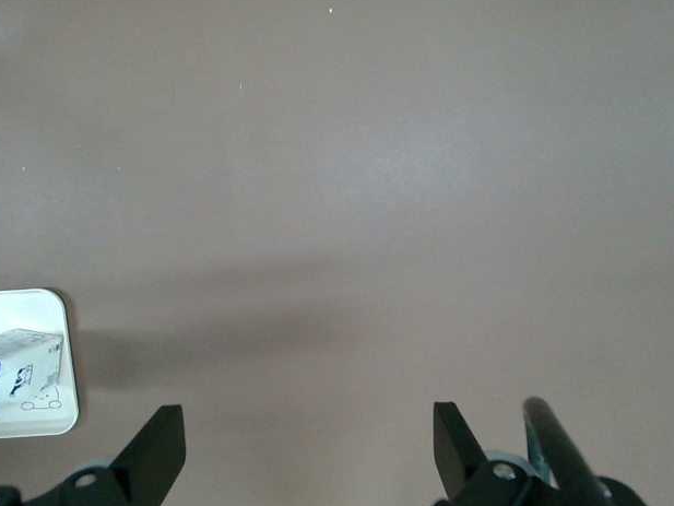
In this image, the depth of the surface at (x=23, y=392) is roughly 54.9 centimetres.
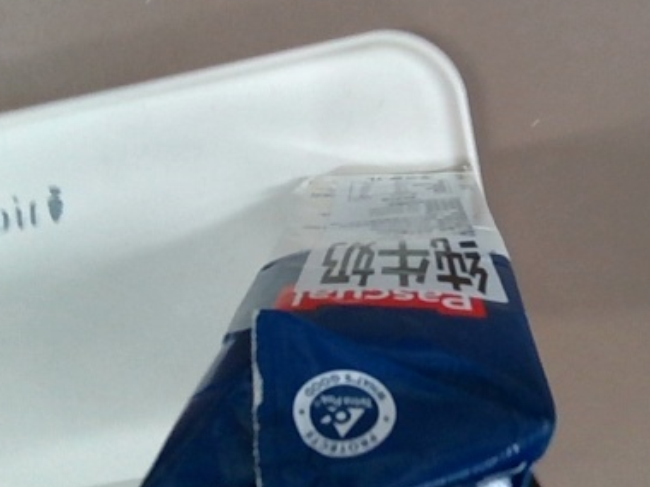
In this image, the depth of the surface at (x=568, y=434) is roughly 33.5 centimetres.
